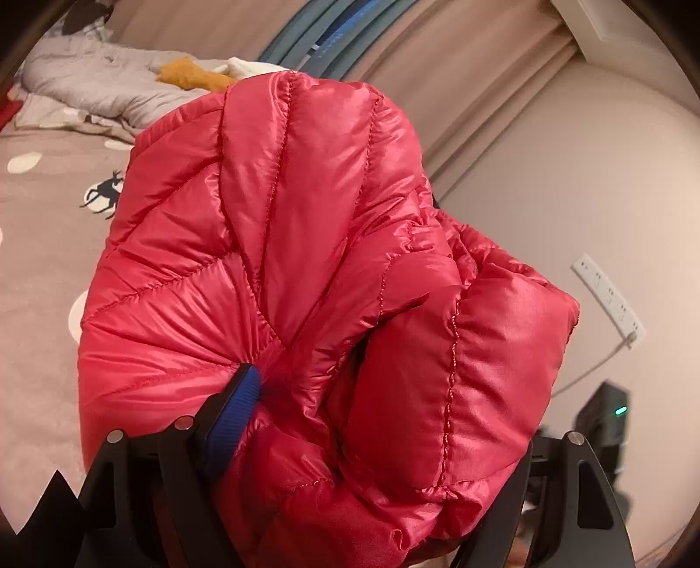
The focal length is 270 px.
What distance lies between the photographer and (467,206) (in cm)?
131.8

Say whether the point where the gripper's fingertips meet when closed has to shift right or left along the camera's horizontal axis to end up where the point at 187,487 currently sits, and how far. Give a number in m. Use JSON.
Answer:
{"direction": "left", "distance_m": 0.039}

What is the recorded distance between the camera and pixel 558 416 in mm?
688

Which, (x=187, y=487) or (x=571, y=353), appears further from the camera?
(x=571, y=353)

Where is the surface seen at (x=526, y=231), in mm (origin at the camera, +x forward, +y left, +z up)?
(992, -802, 309)

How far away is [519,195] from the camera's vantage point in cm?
104.5

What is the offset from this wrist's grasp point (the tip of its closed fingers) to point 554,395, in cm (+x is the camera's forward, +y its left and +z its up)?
(60.1, -76.3, -31.8)

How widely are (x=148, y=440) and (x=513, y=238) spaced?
52.06 inches

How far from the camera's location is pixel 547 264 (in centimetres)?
87.7

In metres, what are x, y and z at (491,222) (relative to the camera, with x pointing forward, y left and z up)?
(1.164, -0.714, 0.389)

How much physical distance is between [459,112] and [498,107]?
275 mm

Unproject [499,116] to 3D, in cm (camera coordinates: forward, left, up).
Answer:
(104.5, -83.2, 101.4)

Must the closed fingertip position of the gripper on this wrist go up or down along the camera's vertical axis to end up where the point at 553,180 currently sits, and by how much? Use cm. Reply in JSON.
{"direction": "up", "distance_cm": 59.6}

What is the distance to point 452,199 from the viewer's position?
1420mm

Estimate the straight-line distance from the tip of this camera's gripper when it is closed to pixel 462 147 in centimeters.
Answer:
149.5

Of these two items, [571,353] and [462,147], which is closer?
[571,353]

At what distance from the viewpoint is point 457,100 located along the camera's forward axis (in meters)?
0.976

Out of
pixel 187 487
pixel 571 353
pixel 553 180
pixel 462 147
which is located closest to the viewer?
pixel 187 487

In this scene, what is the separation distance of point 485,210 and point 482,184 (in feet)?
0.627

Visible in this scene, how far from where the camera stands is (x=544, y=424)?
28.56 inches

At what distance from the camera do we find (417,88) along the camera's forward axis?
923 millimetres

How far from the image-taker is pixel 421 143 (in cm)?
114.8

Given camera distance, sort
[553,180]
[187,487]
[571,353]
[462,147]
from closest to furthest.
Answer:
[187,487], [571,353], [553,180], [462,147]

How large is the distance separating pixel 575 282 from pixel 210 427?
1150 mm

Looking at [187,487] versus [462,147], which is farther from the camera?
[462,147]

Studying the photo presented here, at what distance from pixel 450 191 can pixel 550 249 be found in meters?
0.709

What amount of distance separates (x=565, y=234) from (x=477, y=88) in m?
0.845
